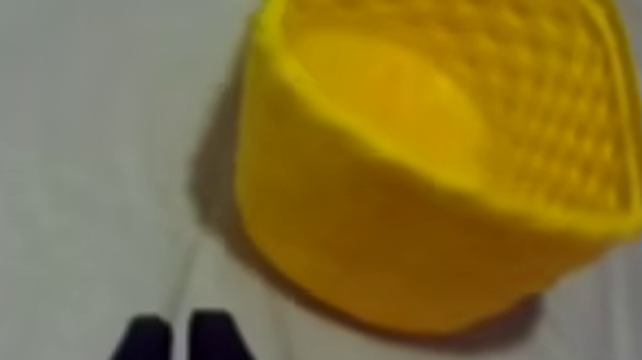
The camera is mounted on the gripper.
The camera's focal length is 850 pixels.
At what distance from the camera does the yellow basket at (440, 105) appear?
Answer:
48.1 cm
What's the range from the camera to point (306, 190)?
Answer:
31.6 cm
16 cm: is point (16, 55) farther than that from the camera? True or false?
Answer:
True
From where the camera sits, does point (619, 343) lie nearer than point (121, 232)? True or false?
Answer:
False
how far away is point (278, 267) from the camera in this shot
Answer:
35.6 cm
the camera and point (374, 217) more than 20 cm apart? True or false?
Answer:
True
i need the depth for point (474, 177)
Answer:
45.7 cm
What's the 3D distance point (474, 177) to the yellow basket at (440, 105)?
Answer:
5.0 cm
